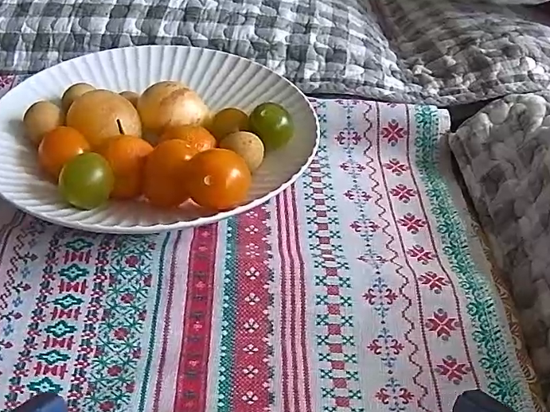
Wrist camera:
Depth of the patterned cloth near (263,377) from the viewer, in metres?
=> Somewhere near 0.267 m.
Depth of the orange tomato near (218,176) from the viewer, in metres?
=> Somewhere near 0.280 m.
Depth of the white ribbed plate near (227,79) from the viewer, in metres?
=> Somewhere near 0.409 m.
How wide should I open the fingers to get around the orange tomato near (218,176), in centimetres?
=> Maybe 3.1 cm.
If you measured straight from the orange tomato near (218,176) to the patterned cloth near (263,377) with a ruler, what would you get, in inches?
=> About 3.8 in apart.
